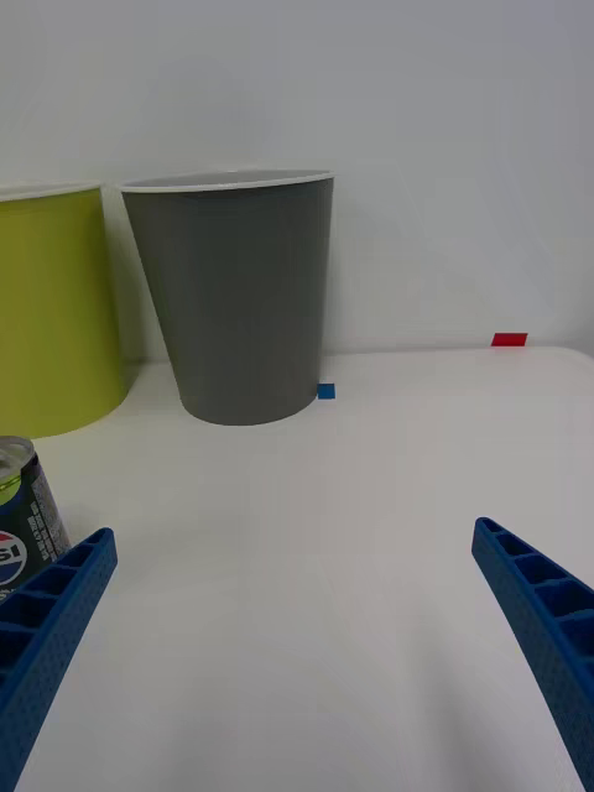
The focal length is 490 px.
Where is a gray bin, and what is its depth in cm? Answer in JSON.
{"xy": [241, 298], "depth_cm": 42.4}
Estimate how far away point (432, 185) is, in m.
0.552
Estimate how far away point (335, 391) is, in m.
0.555
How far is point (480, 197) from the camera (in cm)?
55.8
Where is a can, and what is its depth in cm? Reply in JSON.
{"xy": [21, 512], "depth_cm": 27.4}
